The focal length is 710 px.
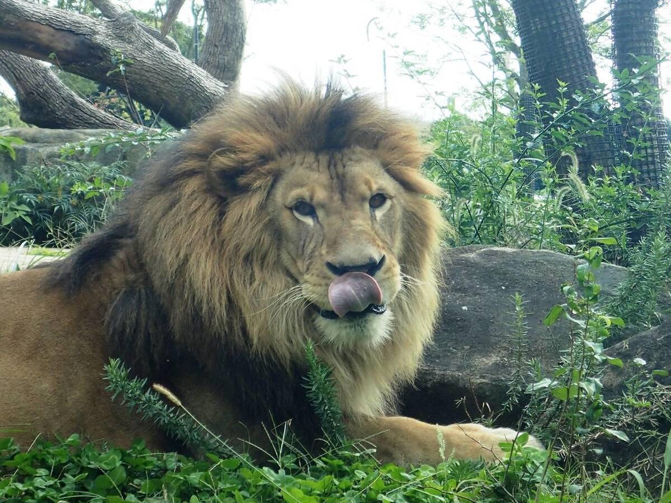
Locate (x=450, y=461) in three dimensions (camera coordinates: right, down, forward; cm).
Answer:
(44, 80, 273)

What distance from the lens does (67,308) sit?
3.34m

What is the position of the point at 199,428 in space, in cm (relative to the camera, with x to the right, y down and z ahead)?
(-59, 77, 309)

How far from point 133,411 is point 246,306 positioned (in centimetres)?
68

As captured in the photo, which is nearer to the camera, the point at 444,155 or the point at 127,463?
the point at 127,463

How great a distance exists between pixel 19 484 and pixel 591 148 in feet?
20.7

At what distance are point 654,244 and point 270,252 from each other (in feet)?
6.78

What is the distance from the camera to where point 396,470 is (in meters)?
2.56

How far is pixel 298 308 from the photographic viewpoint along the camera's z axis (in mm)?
3227

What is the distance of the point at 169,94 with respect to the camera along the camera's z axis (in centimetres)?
896

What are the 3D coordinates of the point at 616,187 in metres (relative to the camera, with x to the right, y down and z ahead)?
(2.31, -0.53, 5.87)

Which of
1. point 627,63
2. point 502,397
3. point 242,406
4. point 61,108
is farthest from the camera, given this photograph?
point 61,108

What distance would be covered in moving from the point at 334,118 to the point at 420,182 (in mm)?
551

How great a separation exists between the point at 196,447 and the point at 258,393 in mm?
342

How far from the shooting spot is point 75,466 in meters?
2.62

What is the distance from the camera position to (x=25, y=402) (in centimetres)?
311

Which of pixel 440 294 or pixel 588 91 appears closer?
pixel 440 294

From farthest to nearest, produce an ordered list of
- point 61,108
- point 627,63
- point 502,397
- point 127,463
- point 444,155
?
point 61,108 → point 627,63 → point 444,155 → point 502,397 → point 127,463

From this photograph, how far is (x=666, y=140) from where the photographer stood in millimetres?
7207

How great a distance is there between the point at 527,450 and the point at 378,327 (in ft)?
2.65

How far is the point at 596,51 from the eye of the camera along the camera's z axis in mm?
11617

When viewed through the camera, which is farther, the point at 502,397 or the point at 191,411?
the point at 502,397

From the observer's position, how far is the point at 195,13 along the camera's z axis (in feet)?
59.0
